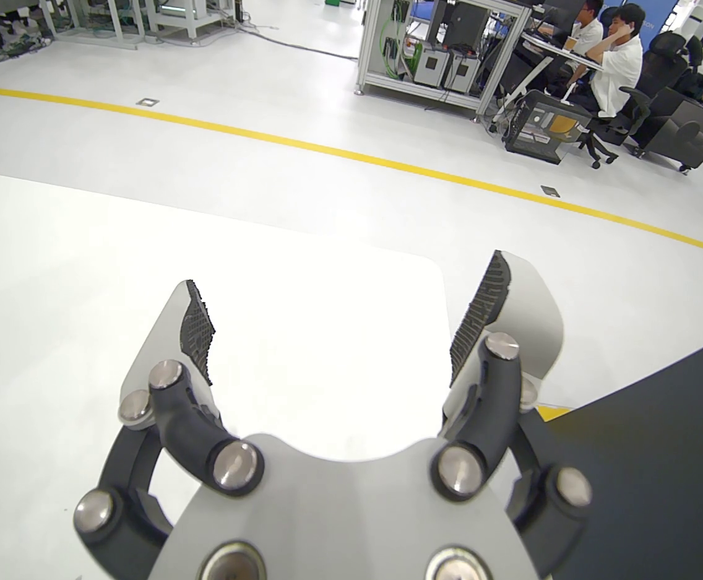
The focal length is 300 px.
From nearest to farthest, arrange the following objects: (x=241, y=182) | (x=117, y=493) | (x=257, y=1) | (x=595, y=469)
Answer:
(x=117, y=493) < (x=595, y=469) < (x=241, y=182) < (x=257, y=1)

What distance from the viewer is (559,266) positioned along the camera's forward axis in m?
1.55

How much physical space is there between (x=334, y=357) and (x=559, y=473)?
0.28m

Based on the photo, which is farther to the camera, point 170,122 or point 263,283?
point 170,122

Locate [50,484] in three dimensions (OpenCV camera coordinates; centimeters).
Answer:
(-24.4, 15.8, 23.1)

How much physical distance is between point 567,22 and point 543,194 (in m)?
1.28

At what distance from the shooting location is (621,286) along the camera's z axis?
5.072ft

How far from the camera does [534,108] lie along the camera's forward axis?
211.2 centimetres

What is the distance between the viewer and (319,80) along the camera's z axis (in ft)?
8.64

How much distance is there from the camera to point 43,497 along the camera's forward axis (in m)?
0.22

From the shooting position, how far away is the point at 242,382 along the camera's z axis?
30.6cm

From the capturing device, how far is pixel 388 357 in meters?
0.35

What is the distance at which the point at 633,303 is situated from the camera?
1.48 m

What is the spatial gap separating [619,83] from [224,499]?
3270 mm

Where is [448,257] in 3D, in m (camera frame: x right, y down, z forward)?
(0.464, -0.150, 1.454)

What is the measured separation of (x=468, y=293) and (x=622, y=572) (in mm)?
957

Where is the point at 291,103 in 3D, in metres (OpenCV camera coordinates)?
(-0.498, -1.462, 2.236)

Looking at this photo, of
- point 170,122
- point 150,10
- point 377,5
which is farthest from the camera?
point 150,10

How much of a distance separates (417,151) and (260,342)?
2.09 m

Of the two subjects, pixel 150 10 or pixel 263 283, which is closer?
pixel 263 283

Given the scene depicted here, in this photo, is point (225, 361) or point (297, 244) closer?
point (225, 361)

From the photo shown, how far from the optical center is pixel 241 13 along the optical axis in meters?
3.43

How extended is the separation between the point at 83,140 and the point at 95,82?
0.96 meters
